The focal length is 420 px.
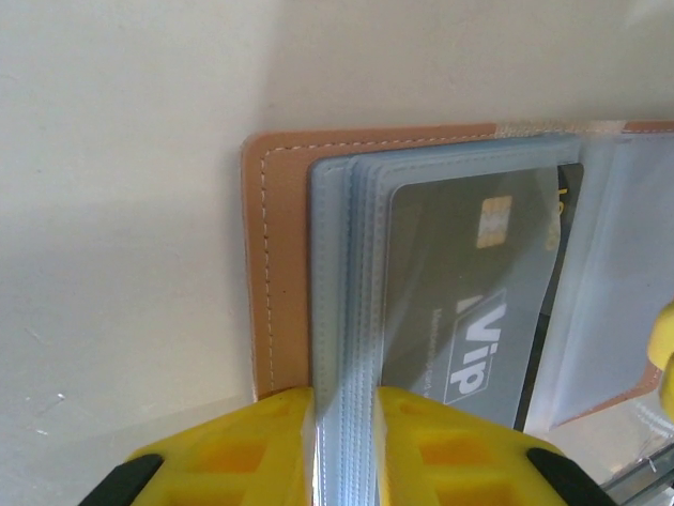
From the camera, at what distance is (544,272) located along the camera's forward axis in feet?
0.364

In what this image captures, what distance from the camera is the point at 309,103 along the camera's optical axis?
0.076 m

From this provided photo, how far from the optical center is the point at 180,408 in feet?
0.281

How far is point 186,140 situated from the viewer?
69mm

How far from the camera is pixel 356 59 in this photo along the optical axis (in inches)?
3.03

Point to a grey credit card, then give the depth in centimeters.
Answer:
[464,305], 9.9 centimeters

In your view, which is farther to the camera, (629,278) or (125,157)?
(629,278)

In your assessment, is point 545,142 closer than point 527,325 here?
Yes

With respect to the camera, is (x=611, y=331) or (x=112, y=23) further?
(x=611, y=331)

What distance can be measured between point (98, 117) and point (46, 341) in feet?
0.125

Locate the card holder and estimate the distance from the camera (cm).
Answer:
[277,263], 7.8 cm

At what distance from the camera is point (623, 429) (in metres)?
0.205

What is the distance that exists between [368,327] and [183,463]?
41 mm

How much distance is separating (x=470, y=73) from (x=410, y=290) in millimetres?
48

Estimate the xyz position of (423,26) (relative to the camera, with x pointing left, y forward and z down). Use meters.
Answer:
(-0.017, 0.081, -0.044)

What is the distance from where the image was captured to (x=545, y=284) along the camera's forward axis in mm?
114

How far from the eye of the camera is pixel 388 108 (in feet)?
0.274

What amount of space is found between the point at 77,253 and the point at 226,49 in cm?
4.0

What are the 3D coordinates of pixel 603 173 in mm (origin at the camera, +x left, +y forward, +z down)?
(-72, 112, -21)
